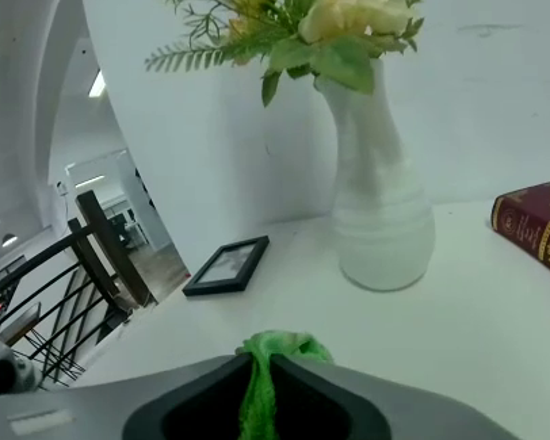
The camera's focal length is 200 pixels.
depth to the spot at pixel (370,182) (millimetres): 155
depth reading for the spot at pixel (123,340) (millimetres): 229
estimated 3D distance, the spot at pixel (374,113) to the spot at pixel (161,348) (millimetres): 322
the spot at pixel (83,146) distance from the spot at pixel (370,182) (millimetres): 4604
